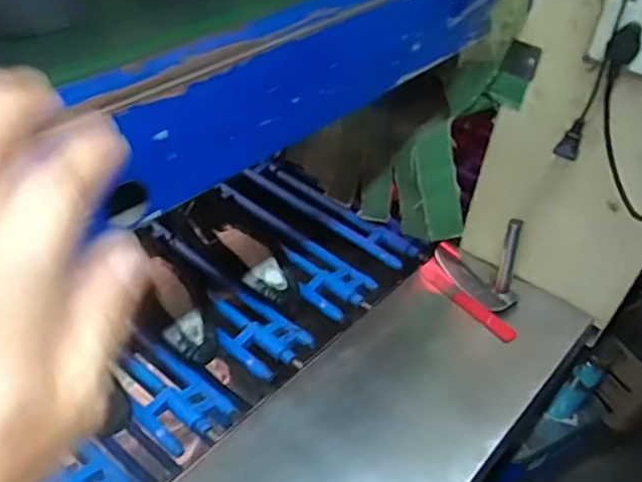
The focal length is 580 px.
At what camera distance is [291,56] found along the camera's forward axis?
0.40 meters

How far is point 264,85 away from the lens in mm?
388

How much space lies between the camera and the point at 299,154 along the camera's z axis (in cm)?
109.1

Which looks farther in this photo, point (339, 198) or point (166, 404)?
point (339, 198)

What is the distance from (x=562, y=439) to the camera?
1.06 metres

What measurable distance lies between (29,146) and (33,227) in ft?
0.11

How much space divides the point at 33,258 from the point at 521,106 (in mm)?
696

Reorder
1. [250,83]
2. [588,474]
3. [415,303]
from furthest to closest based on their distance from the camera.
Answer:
[588,474] > [415,303] > [250,83]

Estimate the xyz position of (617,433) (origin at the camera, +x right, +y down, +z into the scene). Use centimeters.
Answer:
(70.5, 45.6, 130.5)

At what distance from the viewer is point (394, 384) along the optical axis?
0.70 metres

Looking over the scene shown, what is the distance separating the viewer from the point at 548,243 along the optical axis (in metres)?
0.79

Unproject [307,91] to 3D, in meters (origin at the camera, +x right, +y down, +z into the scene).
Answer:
(-0.009, -0.104, 0.420)

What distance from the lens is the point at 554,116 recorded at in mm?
734

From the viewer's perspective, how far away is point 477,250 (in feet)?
2.92

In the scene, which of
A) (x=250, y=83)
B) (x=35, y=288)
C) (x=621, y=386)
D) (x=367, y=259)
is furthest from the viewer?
(x=621, y=386)

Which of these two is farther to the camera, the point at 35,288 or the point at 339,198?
the point at 339,198

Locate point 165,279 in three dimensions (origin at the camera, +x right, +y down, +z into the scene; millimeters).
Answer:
(-204, 52, 764)

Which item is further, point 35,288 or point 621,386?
point 621,386

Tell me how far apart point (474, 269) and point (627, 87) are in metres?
0.32

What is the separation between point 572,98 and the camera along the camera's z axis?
69.4cm

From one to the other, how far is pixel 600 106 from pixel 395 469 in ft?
1.50

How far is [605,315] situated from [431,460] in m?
0.36

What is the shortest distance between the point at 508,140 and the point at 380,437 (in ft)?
1.37
